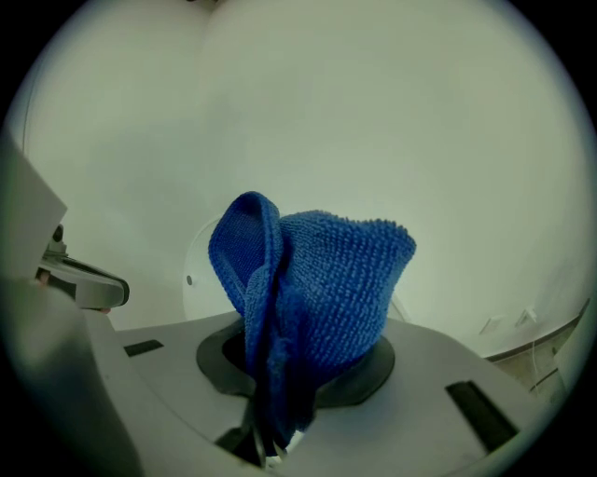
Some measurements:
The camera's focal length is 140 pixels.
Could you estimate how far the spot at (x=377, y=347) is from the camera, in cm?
That's 4.1 cm.
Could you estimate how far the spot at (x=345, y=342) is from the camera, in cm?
That's 4.3 cm.
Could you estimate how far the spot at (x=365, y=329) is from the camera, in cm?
That's 4.3 cm.
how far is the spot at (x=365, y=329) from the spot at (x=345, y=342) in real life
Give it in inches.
Close to 0.3 in.
